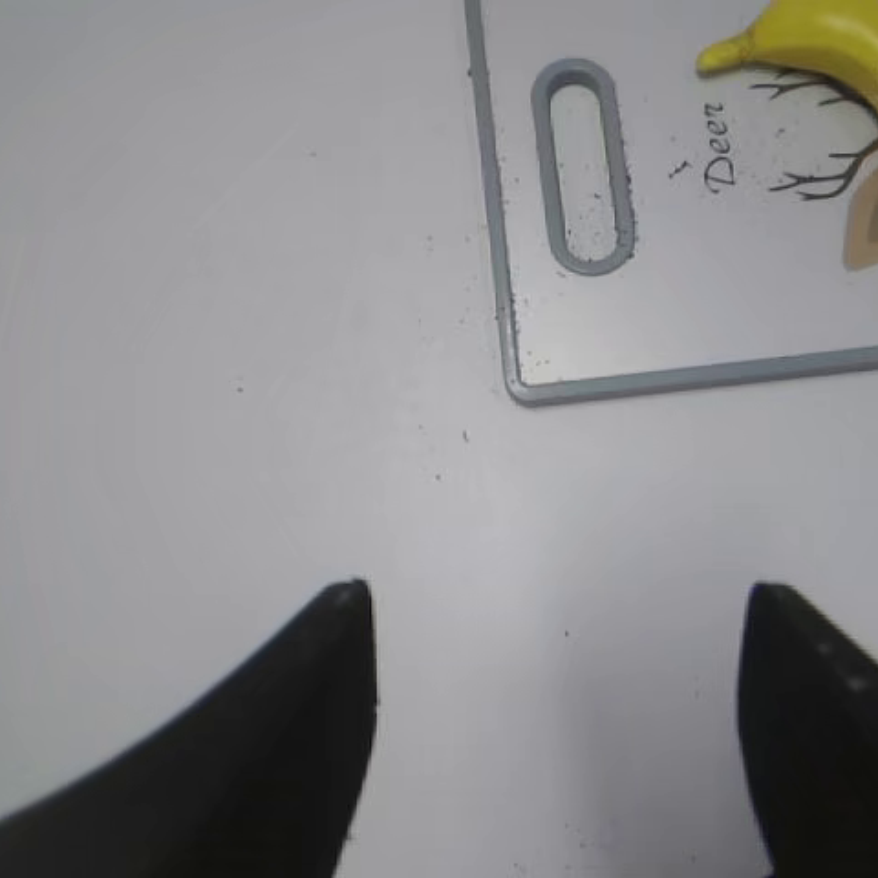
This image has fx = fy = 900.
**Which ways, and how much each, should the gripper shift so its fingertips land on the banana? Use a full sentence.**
To bring the fingertips to the banana, the gripper must move 0.135 meters to the right, 0.085 meters up and 0.324 meters forward.

